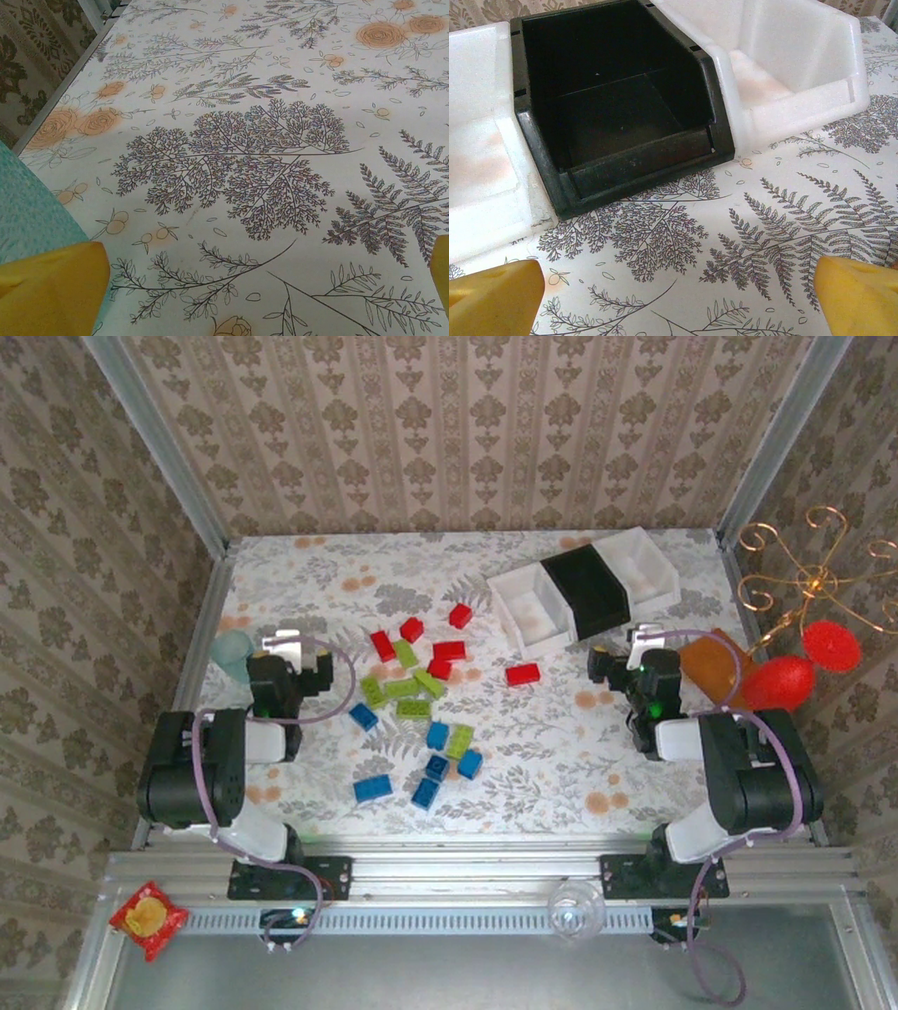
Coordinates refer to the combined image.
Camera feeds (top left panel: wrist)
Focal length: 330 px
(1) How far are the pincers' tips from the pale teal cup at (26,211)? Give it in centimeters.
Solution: roughly 8.7 centimetres
